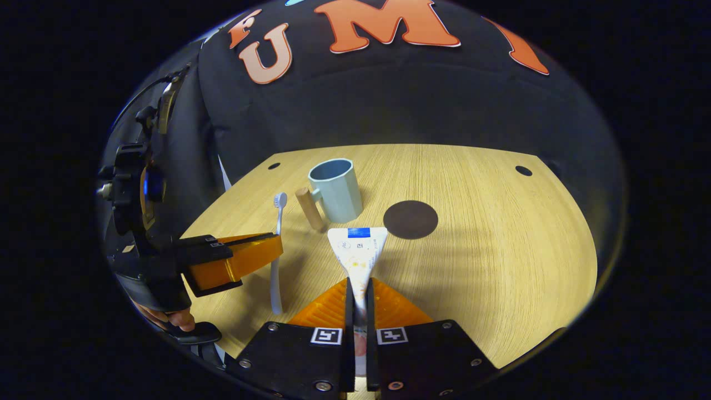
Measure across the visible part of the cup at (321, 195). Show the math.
True size ≈ 10.5 cm
Opposite edges: (299, 202), (358, 185)
Size in the image = sqrt((358 - 299)^2 + (202 - 185)^2) = 61 px
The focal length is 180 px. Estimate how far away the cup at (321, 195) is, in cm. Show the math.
Depth = focal length * true size / size in the image = 180 * 10.5 / 61 = 31.0 cm
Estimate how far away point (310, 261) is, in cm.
27.9
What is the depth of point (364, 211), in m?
0.349
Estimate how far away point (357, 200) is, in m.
0.327
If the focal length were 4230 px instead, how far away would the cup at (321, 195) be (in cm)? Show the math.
Depth = focal length * true size / size in the image = 4230 * 10.5 / 61 = 728.1 cm
